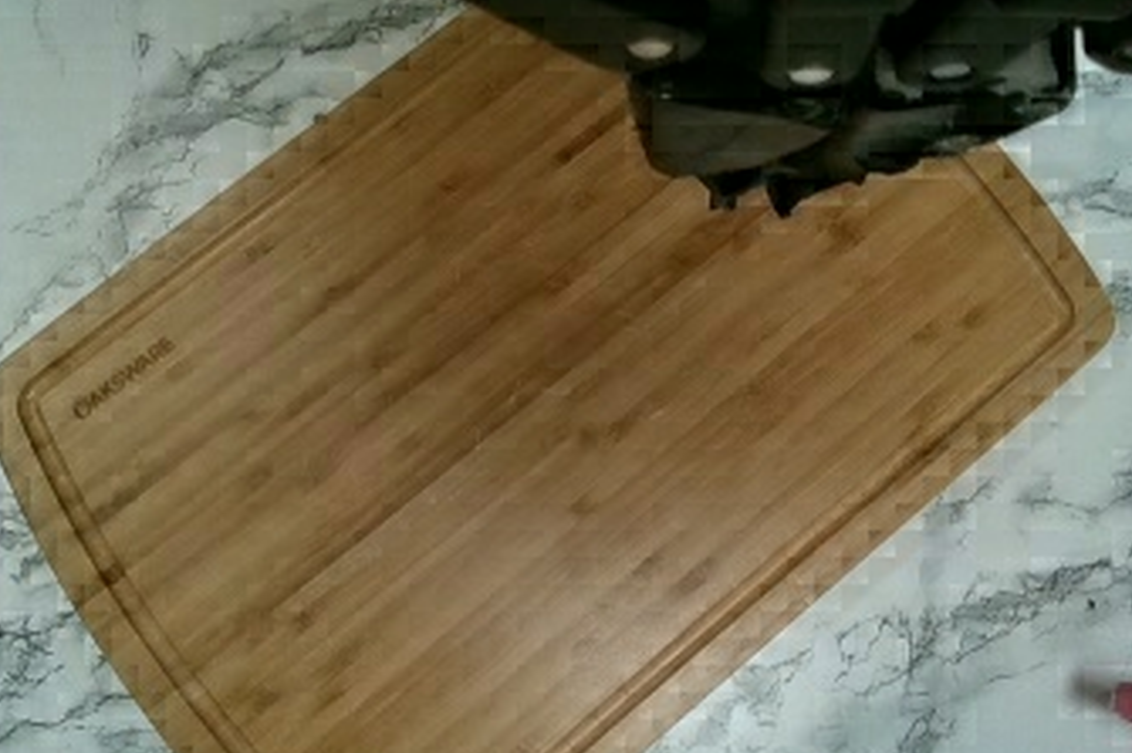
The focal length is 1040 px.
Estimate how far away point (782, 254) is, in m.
0.45
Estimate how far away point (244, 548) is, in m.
0.43
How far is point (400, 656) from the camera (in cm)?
42.0
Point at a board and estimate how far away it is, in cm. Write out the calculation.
Position in the image: (518, 447)
Opposite edges: (331, 117), (745, 655)
Size in the image = sqrt((745 - 331)^2 + (655 - 117)^2) = 679 px
True size ≈ 29.3 cm
Depth = focal length * true size / size in the image = 1040 * 29.3 / 679 = 44.9 cm
